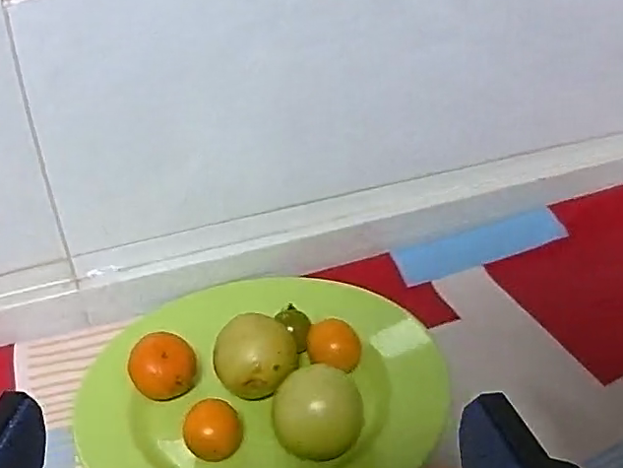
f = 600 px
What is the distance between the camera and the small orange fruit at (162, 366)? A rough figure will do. about 35cm
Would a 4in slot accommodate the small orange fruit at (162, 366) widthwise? yep
